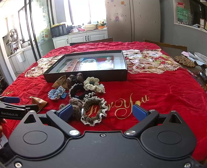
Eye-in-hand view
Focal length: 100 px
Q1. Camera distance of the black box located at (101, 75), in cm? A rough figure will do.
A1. 31

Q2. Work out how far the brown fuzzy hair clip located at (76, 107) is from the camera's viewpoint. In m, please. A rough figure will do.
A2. 0.19

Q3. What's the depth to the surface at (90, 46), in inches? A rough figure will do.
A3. 28

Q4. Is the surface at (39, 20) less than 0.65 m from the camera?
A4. no

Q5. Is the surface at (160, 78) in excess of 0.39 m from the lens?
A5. no

